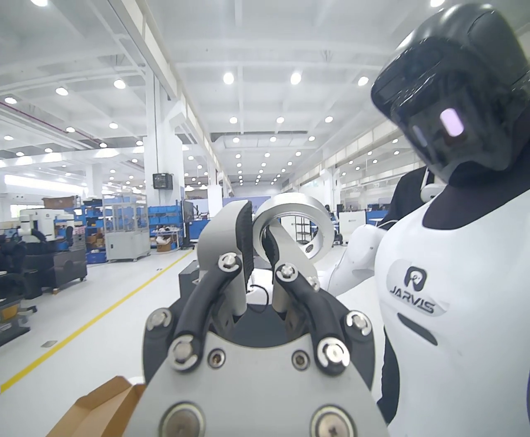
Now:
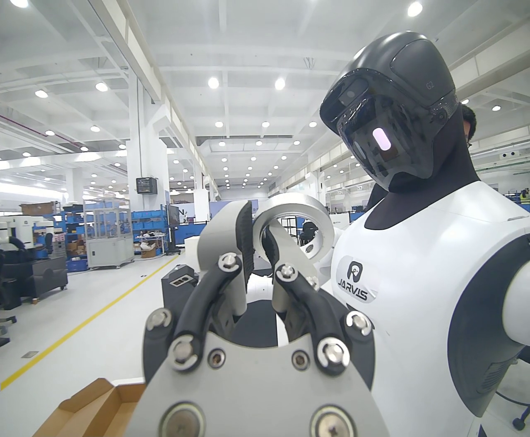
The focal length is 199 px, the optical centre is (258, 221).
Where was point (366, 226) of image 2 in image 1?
[425, 224]
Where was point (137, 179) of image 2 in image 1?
[154, 175]
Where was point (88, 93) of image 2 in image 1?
[106, 90]
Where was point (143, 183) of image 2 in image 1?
[160, 178]
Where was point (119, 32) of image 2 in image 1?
[137, 29]
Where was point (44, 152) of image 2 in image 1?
[64, 148]
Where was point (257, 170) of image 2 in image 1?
[271, 167]
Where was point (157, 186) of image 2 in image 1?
[173, 182]
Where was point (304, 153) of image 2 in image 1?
[319, 149]
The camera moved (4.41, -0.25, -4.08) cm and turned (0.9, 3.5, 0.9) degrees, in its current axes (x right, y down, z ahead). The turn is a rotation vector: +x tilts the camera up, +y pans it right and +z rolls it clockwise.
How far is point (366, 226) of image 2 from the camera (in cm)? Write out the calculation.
Same point in image 1: (425, 224)
Lens distortion: too large to triangulate
Estimated depth ~ 34.8 cm
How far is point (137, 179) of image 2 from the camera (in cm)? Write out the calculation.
Same point in image 1: (154, 175)
Lens distortion: small
With the camera's turn undone = (154, 175) rotated by (-0.9, -3.5, -0.9) degrees = (138, 179)
Shift in x = 138 - 137 = 1 px, too small to triangulate
Estimated depth ~ 559.1 cm
